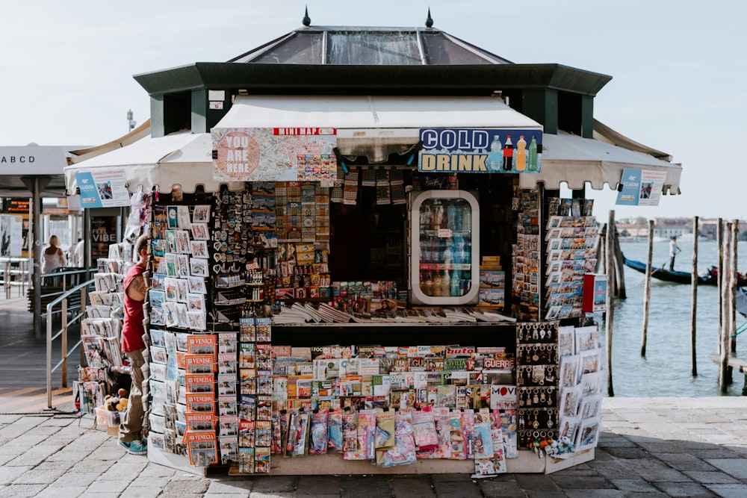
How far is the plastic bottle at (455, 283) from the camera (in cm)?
631.6
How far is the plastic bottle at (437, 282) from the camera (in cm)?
632.0
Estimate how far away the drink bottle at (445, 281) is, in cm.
632.0
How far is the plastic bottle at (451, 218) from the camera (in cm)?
627.7
